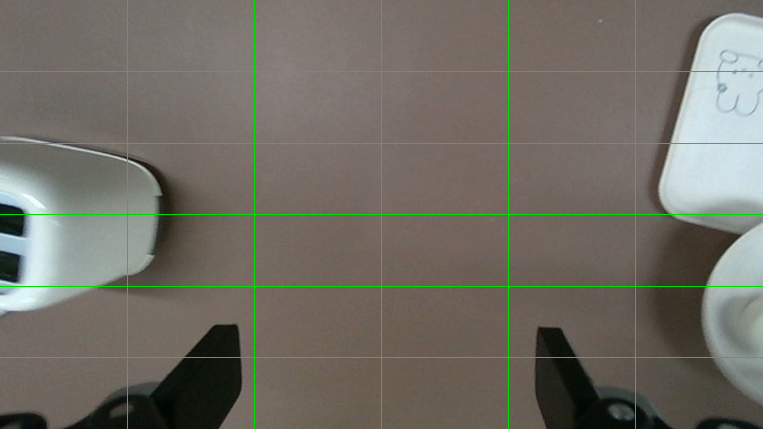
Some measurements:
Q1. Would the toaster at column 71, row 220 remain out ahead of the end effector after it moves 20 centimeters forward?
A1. Yep

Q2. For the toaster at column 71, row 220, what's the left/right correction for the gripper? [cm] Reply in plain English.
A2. My estimate is 30 centimeters to the left.

